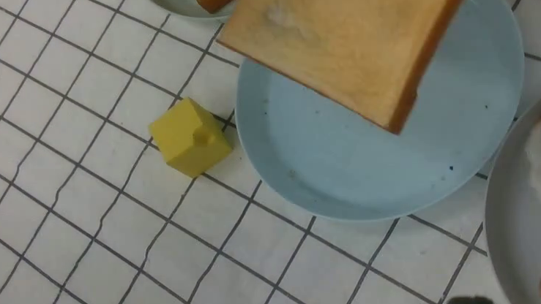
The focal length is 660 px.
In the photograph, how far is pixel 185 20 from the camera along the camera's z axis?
20.52 inches

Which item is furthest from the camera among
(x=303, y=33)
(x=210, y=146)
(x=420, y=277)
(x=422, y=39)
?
(x=210, y=146)

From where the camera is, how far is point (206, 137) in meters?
0.448

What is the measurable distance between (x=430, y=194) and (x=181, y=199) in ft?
0.578

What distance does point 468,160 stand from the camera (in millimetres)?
391

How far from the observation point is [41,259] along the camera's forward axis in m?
0.501

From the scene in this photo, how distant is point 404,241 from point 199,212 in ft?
0.478

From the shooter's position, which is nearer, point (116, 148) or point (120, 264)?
point (120, 264)

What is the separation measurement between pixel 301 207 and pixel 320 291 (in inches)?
2.12

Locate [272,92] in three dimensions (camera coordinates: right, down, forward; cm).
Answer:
(0.2, -4.1, 46.6)

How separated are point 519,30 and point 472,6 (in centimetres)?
4.4

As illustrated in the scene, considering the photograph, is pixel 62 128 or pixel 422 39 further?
pixel 62 128

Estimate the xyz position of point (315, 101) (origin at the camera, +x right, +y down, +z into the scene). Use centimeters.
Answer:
(3.0, -3.4, 44.9)

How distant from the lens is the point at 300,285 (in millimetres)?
411

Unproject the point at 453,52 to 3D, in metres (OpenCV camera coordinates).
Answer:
(0.116, -0.064, 0.418)

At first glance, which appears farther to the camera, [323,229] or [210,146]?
[210,146]

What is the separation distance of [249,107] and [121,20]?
156 millimetres

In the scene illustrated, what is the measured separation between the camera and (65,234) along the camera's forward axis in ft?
1.639

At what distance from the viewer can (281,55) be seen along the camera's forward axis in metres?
0.354

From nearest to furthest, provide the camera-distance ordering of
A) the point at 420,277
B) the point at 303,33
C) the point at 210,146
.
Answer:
the point at 303,33 < the point at 420,277 < the point at 210,146

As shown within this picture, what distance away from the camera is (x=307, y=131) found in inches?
17.49

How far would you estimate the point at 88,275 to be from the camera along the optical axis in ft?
1.571

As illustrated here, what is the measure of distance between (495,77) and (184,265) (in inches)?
9.27
